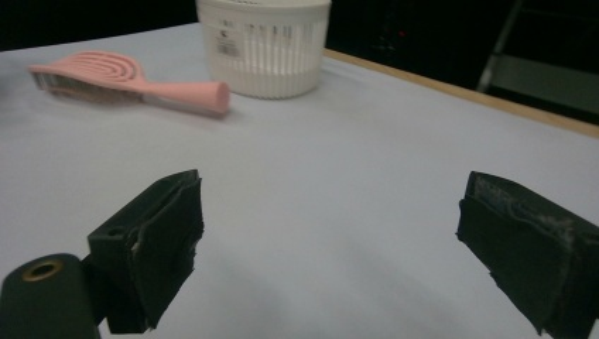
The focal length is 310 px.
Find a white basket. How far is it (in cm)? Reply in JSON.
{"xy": [264, 34], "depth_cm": 31.2}
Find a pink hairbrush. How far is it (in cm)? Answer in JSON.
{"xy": [96, 75], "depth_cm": 31.9}
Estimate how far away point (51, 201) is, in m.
0.214
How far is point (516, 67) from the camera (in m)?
1.415
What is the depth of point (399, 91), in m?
0.405
